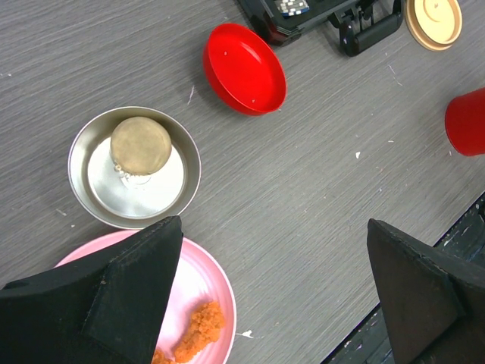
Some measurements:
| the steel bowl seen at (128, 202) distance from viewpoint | 13.6in |
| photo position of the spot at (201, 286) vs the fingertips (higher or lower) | lower |
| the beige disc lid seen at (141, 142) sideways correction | left 5.2in |
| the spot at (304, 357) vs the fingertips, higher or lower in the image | lower |
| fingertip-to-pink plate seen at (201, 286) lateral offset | left 3.3in |
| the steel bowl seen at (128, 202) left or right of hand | left |
